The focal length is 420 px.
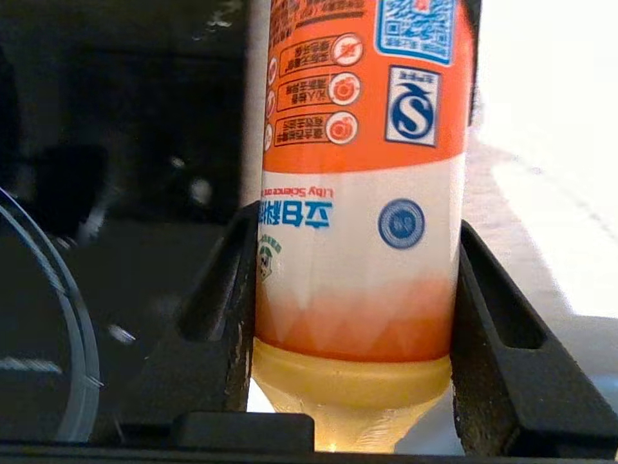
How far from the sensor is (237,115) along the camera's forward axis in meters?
0.14

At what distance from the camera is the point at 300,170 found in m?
0.10

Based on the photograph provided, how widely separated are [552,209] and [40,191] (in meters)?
0.19

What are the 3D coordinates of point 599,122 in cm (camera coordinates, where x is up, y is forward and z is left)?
(3.8, 14.7, -10.2)

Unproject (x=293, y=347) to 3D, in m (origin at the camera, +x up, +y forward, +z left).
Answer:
(-0.027, 0.097, 0.003)

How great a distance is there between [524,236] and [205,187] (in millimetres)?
119

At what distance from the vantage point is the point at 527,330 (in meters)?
0.09

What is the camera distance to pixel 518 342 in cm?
9.1

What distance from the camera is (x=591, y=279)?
0.525 feet

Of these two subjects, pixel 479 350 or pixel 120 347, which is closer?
pixel 479 350

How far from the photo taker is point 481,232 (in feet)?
0.51

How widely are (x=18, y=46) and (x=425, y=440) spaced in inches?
8.13

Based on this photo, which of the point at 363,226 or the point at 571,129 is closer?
the point at 363,226

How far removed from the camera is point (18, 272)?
159 mm

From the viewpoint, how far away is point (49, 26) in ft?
0.45

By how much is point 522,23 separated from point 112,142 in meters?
0.14

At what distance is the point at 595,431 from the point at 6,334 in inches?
7.65

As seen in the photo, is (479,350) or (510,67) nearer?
(479,350)

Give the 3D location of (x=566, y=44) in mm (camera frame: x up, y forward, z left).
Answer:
(63, 141, -86)

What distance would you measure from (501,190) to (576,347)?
0.244 feet

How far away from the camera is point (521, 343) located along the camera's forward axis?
9.1 centimetres
